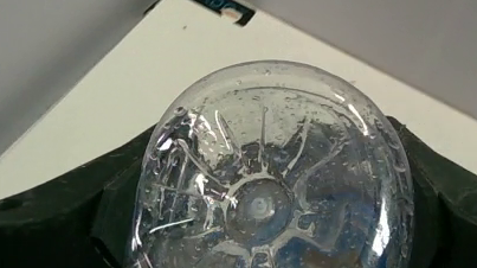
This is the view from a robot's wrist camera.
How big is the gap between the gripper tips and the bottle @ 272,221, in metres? Something like 0.041 metres.
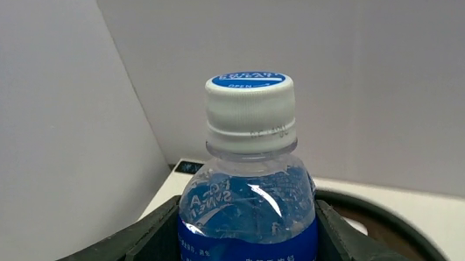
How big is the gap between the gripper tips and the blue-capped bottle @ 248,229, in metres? Something like 0.040 metres.
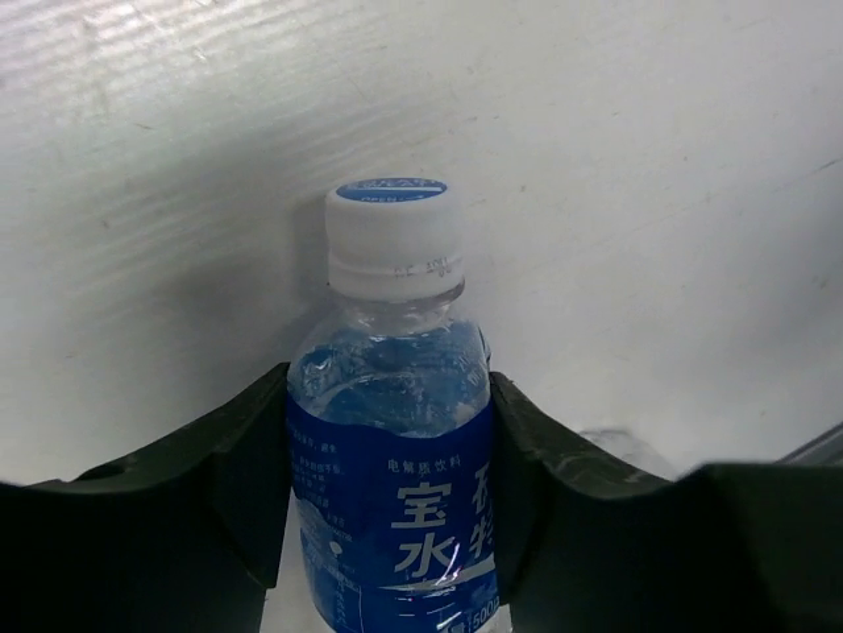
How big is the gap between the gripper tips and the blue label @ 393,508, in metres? Something like 0.044 metres.
